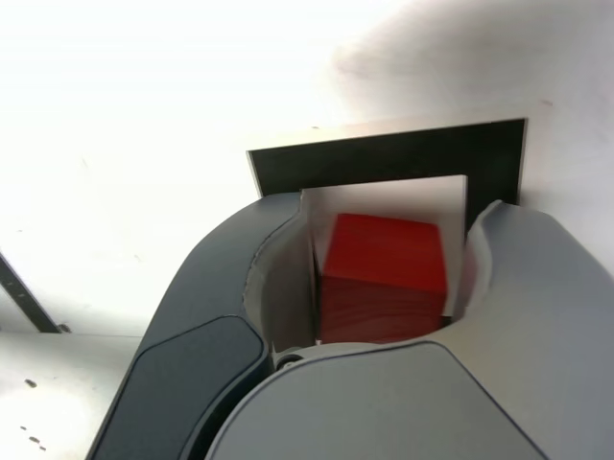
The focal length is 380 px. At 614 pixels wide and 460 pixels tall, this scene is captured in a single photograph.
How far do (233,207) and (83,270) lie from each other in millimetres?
108

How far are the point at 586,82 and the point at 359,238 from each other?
84 mm

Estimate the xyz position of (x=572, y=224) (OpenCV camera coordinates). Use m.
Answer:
(0.097, -0.002, 0.135)

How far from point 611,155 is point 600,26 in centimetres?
4.0

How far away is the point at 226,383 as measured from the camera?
63 mm

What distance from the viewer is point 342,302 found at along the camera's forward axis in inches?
4.92

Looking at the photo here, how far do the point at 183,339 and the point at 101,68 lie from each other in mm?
120

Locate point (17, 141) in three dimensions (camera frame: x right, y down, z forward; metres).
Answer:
(-0.130, -0.041, 0.168)

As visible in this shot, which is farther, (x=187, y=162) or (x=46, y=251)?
(x=46, y=251)

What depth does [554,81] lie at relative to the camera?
11.2 centimetres

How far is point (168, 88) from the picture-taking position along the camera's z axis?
139 mm

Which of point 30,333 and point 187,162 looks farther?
point 30,333

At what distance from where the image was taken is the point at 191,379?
6.5cm

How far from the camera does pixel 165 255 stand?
187mm

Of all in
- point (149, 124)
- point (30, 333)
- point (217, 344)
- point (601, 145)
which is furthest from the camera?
point (30, 333)

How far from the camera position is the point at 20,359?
283mm

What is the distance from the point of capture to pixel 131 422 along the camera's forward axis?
6.0cm

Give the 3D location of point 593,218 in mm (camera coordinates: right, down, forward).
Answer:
(103, -4, 132)

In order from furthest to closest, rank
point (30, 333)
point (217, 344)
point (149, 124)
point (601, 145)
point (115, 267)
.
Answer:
point (30, 333)
point (115, 267)
point (149, 124)
point (601, 145)
point (217, 344)

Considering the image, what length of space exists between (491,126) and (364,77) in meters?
0.04

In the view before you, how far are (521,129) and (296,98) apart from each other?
75 millimetres

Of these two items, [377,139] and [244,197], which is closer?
[377,139]

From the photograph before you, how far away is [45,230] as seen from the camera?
0.20 m
